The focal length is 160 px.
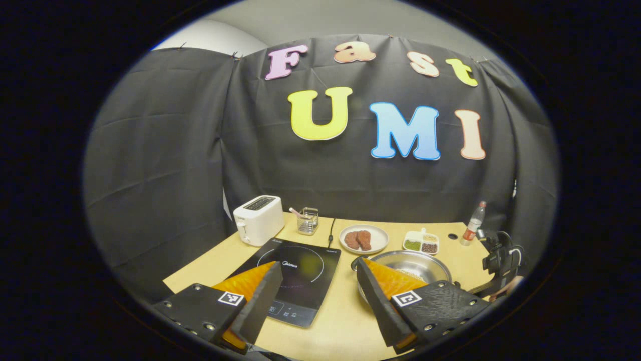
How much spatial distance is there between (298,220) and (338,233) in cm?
19.6

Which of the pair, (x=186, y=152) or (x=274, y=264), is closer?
(x=274, y=264)

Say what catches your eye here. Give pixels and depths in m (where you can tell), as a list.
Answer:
- pot (423,263): 0.388 m
- water bottle (473,223)
- white toaster (258,218): 0.567 m
- wire holder (308,220)
- cooktop (295,265): 0.433 m

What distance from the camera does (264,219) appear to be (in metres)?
0.61

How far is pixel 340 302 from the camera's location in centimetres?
32.2

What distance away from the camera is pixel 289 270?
41.2 centimetres

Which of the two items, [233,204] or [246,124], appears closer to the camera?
[246,124]

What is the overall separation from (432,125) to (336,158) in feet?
1.84

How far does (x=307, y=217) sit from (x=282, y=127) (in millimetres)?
560

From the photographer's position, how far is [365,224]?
712 mm

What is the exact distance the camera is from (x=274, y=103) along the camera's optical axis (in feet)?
2.63

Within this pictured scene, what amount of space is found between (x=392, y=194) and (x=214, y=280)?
0.90m

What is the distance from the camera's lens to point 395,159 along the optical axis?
728 mm

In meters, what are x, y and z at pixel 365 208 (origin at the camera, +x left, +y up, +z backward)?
(-0.249, -0.154, -0.839)

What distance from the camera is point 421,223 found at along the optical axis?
73.5 cm

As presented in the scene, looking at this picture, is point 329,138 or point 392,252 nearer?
point 392,252

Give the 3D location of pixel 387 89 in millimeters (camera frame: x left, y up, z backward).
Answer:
(-343, 542, -626)

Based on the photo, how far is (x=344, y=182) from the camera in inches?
32.52
